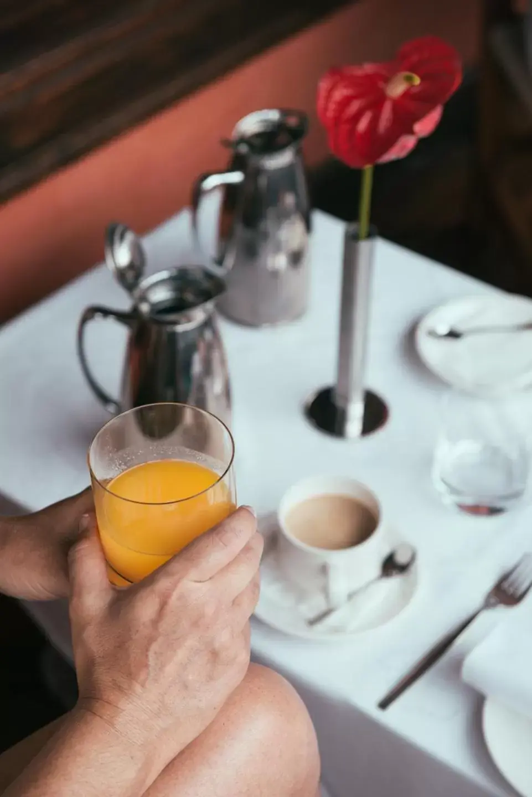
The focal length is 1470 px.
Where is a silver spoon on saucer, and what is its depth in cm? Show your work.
Position in the image: (387, 572)
Edges: (310, 626), (414, 548)
Size in pixels = √((414 − 310)² + (626 − 548)²) = 130 px
True size ≈ 9.6 cm
Distance from the camera = focal length × true size ÷ size in pixels = 1470 × 9.6 ÷ 130 = 108.6 cm
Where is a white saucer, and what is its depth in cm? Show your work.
Position in the image: (346, 620)
Edges: (262, 590), (399, 612)
Size in pixels = √((399 − 262)² + (612 − 590)²) = 139 px
True size ≈ 10.0 cm
Distance from the camera = focal length × true size ÷ size in pixels = 1470 × 10.0 ÷ 139 = 105.8 cm
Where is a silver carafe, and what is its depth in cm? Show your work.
Position in the image: (261, 219)
Edges: (258, 326), (264, 110)
Size in pixels = √((264 − 258)² + (326 − 110)²) = 216 px
True size ≈ 18.8 cm
Distance from the camera = focal length × true size ÷ size in pixels = 1470 × 18.8 ÷ 216 = 127.9 cm
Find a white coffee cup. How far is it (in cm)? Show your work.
Position in the image: (325, 560)
Edges: (327, 476), (332, 606)
Size in pixels = √((332 − 327)² + (606 − 476)²) = 130 px
True size ≈ 9.4 cm
Distance from the camera = focal length × true size ÷ size in pixels = 1470 × 9.4 ÷ 130 = 106.3 cm
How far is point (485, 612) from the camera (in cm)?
105.5
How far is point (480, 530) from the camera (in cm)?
112.2
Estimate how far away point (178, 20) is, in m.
1.646
